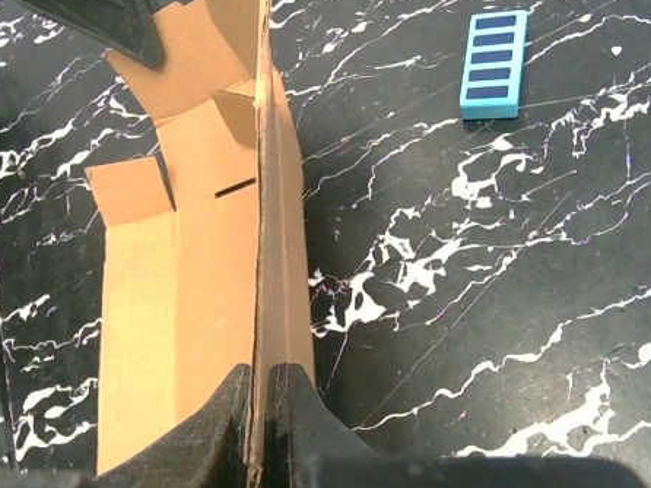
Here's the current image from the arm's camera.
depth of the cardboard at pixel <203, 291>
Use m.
0.310m
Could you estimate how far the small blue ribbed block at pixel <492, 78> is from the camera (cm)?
29.9cm
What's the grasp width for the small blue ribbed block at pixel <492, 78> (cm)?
3.0cm
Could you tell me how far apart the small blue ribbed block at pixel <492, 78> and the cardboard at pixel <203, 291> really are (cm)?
18.9cm
